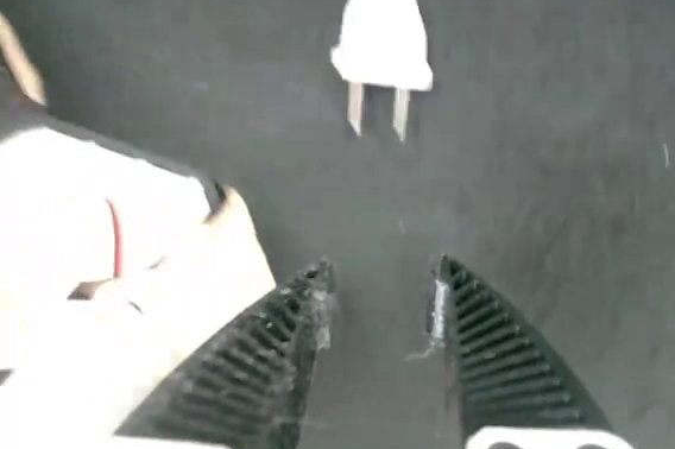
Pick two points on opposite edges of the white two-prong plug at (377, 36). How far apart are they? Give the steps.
Real span ~ 2.3 cm
Endpoints: (339, 41), (425, 31)
Span in the image = sqrt((425 - 339)**2 + (41 - 31)**2) = 87 px
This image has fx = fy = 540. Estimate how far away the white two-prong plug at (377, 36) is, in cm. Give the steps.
Distance from the camera = focal length * real span / span in the image = 540 * 2.3 / 87 = 14.3 cm
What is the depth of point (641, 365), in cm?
20.1
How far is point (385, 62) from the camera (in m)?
0.149
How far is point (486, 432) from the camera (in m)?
0.079
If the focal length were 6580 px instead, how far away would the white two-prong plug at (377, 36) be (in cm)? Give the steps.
Distance from the camera = focal length * real span / span in the image = 6580 * 2.3 / 87 = 174.0 cm
